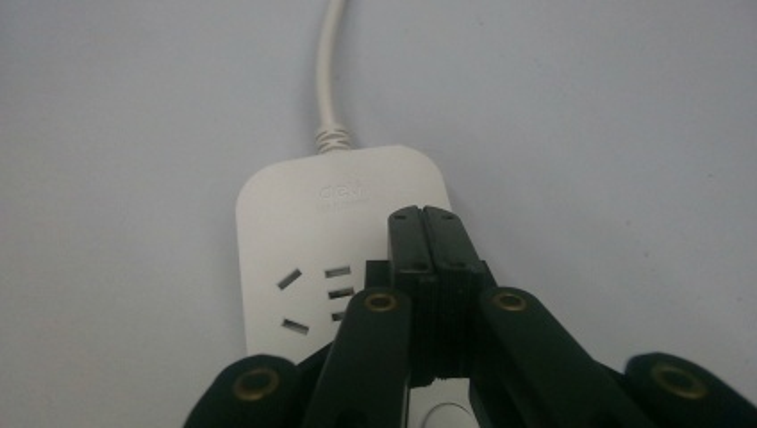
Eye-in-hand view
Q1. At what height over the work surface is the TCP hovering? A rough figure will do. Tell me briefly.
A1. The fingertips are 0.04 metres off the work surface.

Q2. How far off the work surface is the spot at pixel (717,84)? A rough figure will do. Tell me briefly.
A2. Relative to the work surface, the height of the spot at pixel (717,84) is 0.00 metres.

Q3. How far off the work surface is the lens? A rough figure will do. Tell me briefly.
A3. The lens's height over the work surface is 0.15 metres.

